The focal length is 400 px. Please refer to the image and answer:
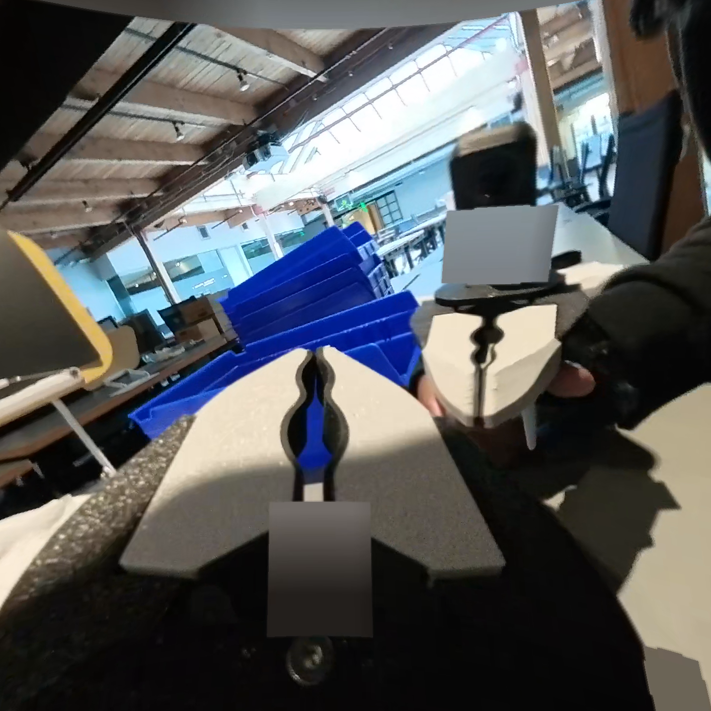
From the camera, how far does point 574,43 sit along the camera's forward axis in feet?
18.172

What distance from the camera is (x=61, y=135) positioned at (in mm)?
4459

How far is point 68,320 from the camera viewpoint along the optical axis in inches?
20.54

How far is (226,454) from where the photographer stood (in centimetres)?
8.0

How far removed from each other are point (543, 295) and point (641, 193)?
2.795 feet

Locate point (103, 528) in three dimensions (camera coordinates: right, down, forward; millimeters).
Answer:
(-43, 30, 62)

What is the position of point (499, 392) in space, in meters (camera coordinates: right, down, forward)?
(0.057, 0.016, 0.167)

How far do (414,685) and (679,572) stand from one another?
0.193 m

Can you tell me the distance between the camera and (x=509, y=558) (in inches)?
2.56

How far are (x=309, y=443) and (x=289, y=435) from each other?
275 millimetres

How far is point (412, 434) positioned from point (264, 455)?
0.033 metres

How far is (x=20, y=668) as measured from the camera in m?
0.044

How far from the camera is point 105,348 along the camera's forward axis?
54.9cm

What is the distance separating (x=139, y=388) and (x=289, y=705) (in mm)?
1973

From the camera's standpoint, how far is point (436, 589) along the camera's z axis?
6.0cm

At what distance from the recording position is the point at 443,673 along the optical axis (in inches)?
1.81

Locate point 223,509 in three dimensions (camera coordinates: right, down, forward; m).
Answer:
(-0.024, 0.028, 0.068)
